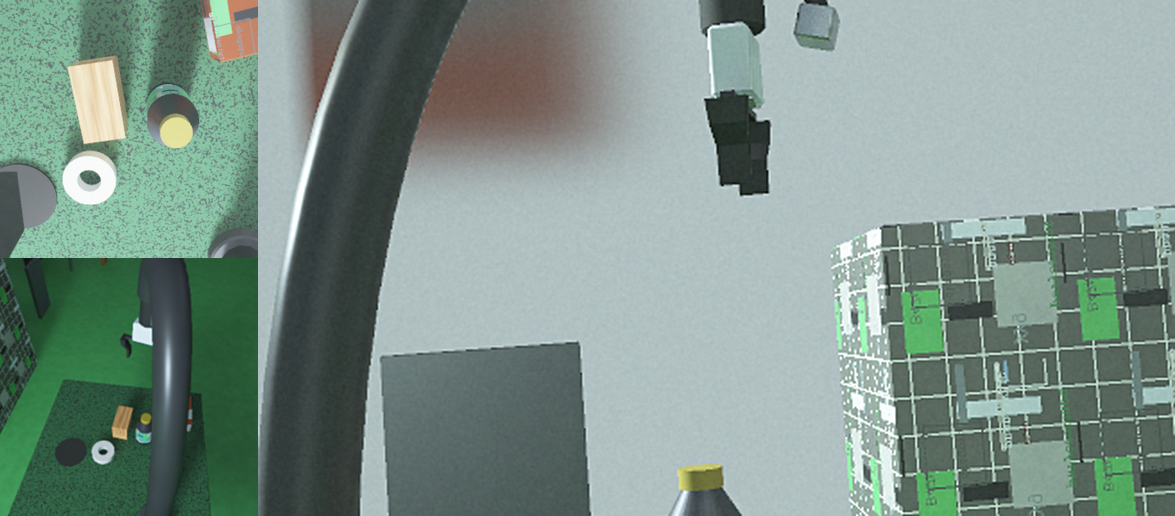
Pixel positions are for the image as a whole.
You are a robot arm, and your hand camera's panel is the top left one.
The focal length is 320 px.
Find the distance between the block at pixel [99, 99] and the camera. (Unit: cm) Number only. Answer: 35.0
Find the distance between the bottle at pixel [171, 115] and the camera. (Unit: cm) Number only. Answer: 30.0
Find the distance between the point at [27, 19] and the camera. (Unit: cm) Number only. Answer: 38.5
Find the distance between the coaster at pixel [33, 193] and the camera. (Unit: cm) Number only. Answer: 45.3
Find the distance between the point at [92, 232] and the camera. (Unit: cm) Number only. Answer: 47.3
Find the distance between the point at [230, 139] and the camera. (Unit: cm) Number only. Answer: 42.0
